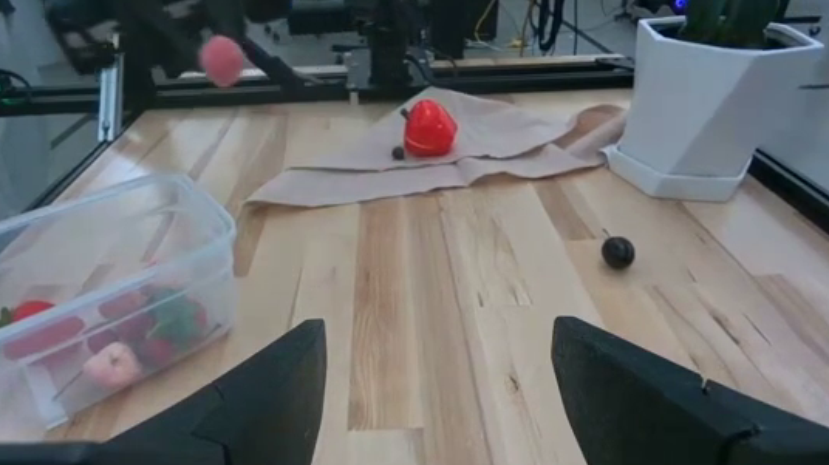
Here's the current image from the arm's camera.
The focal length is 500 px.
To point the jaws dead-on at the ball at pixel 221,54, how much should they move horizontally and vertically in the gripper's own frame in centimeters? Positive means right and up.

-13.0, +6.2

By how much should the gripper move forward to bring its tips level with the ball at pixel 221,54 in centimeters?

27.8

